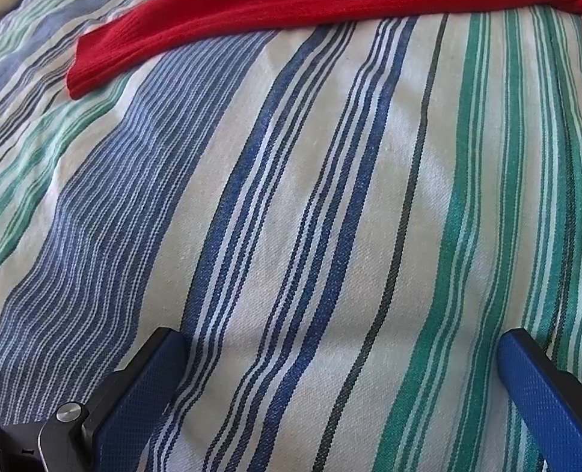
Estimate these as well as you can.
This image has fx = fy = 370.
**The surface at [409, 98] is it farther from camera than the surface at [110, 24]?**
No

**Give me the range from the camera to the surface at [52, 175]. I need it in inches.**
The surface at [52, 175] sits about 5.2 inches away.

**Tell me the distance from the viewpoint to the striped bed cover at [321, 201]. I need it in inches.**
Approximately 4.2 inches.

**Which lies at the greater depth: the surface at [300, 116] or the surface at [278, 436]?**
My answer is the surface at [300, 116].

**What's the distance from my viewpoint to the surface at [167, 64]? I need it in inches.**
Maybe 6.0 inches.

**Camera distance of the surface at [395, 57]? I need it in inches.**
Maybe 5.4 inches.

**What's the length of the vector from the surface at [52, 175] to the striped bed cover at [321, 201]? I need it in inches.**
About 4.5 inches, straight-line.

